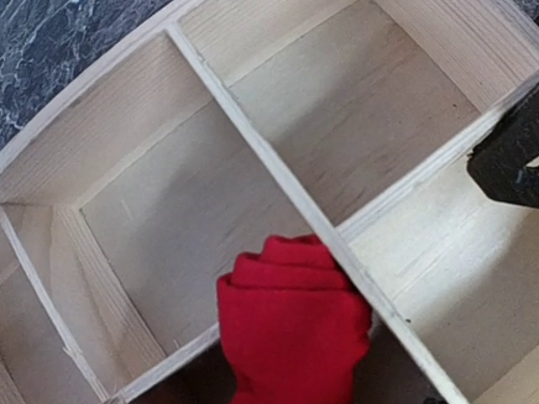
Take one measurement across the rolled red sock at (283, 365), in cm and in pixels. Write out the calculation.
Physical span ≈ 3.0 cm
Edge pixels: (228, 365), (356, 366)
Apparent span = √((356 − 228)² + (366 − 365)²) = 128 px
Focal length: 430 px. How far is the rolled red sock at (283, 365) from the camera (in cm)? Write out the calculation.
Depth = focal length × physical span / apparent span = 430 × 3.0 / 128 = 10.1 cm
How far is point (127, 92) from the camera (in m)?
0.12
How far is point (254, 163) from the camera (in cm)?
15.1
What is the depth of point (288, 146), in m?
0.15
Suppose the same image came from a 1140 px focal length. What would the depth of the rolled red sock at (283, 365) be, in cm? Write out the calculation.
Depth = focal length × physical span / apparent span = 1140 × 3.0 / 128 = 26.7 cm
